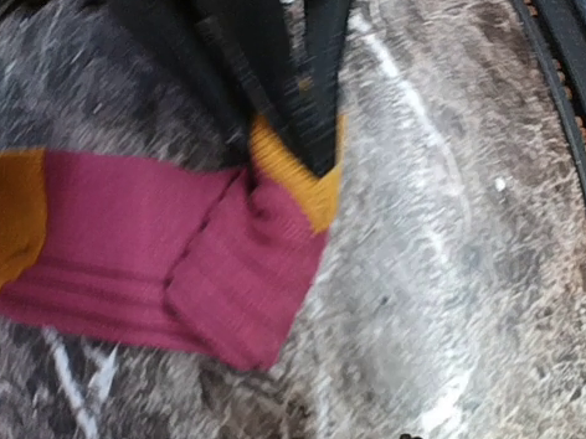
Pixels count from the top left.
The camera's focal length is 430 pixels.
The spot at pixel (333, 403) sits 13.7 centimetres from the camera.
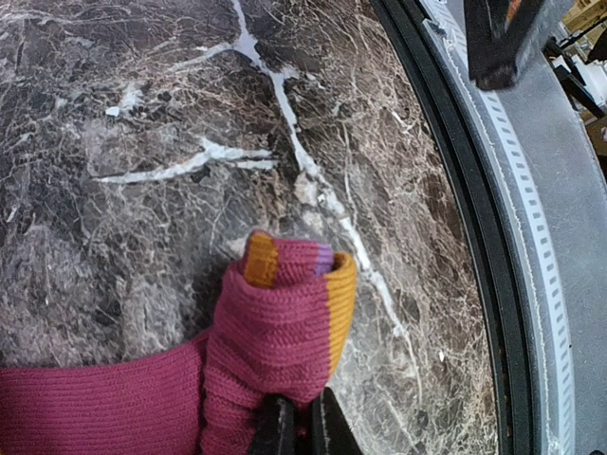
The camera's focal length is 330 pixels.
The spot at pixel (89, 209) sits 9.9 centimetres from the camera.
